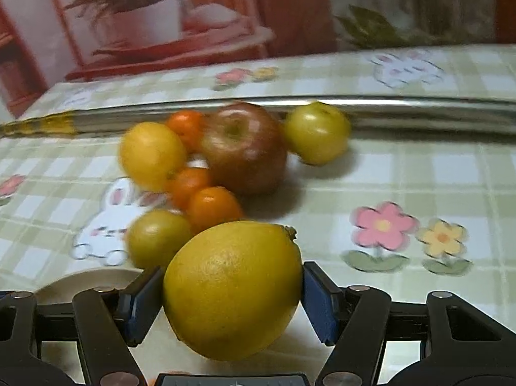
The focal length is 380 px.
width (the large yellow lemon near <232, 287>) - 4.8 centimeters.
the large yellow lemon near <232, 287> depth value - 11.7 centimeters.
